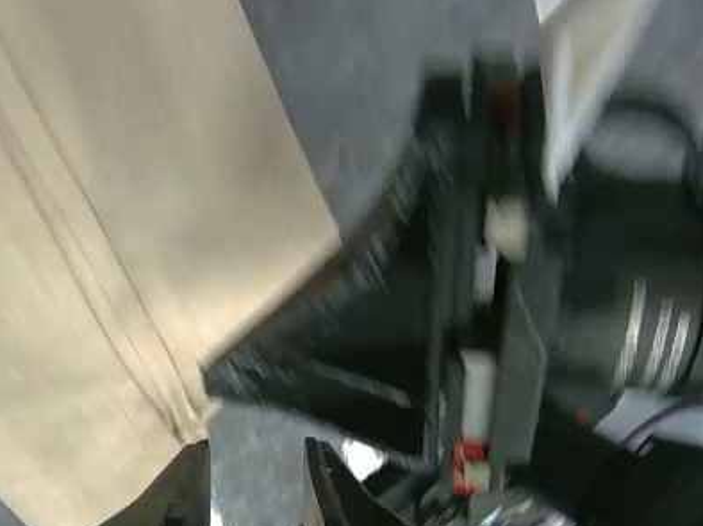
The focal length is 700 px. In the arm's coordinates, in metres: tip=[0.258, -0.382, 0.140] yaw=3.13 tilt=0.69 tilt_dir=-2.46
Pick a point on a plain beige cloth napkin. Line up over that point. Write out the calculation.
Plain beige cloth napkin: pixel (13, 156)
Where the gripper would land: (61, 286)
Gap right in the image ≈ -0.010 m
Gap up in the image ≈ 0.046 m
Image right, in the arm's axes = (cos(yaw), sin(yaw)) = (cos(3.13), sin(3.13)) = (-1.000, 0.012)
Image up, in the arm's axes = (-sin(yaw), cos(yaw)) = (-0.012, -1.000)
Move = gap right * image right + gap up * image up = -0.010 * (-1.000, 0.012) + 0.046 * (-0.012, -1.000) = (0.009, -0.046) m
Target = tip + move = (0.258, -0.382) + (0.009, -0.046) = (0.267, -0.428) m
Length of the move = sqrt(0.009^2 + (-0.046)^2) = 0.047 m
Lined up already (within 0.02 m)? 0.047 >= 0.02, so no
